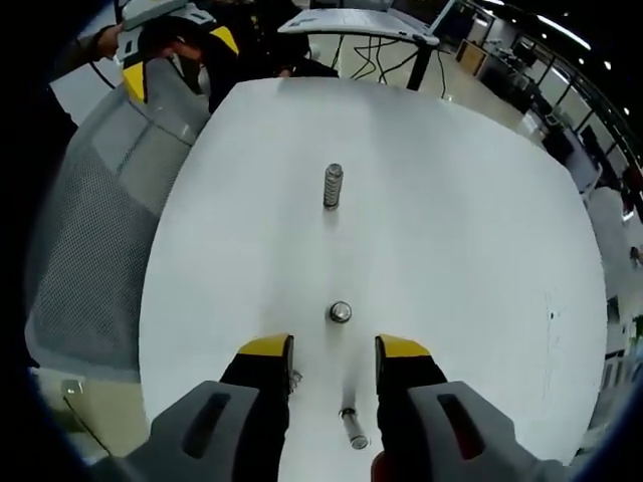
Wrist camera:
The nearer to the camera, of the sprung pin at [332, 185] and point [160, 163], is the sprung pin at [332, 185].
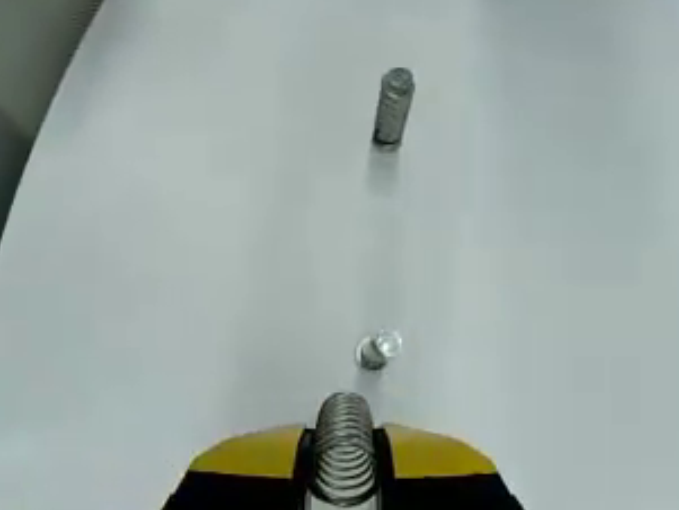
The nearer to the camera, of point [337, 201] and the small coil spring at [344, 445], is the small coil spring at [344, 445].
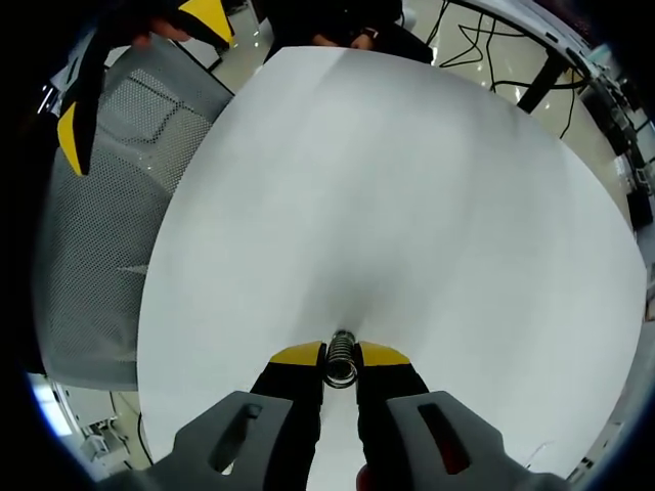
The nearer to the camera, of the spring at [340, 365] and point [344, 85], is the spring at [340, 365].
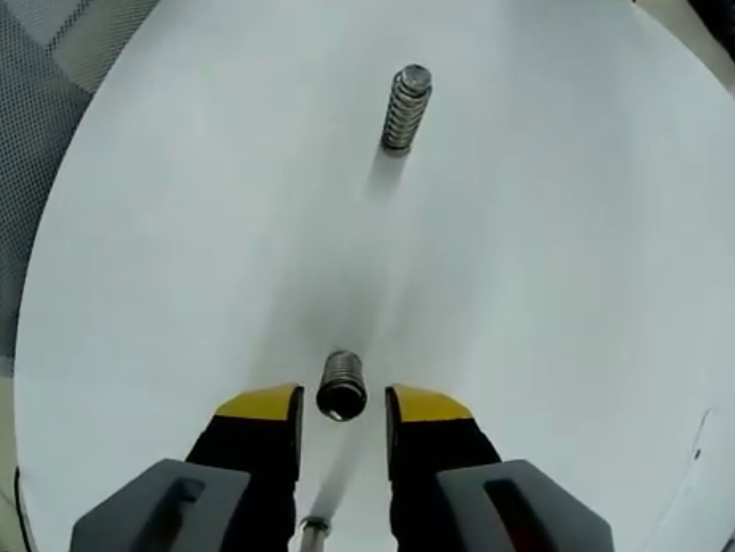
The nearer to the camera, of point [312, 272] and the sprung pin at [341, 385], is the sprung pin at [341, 385].
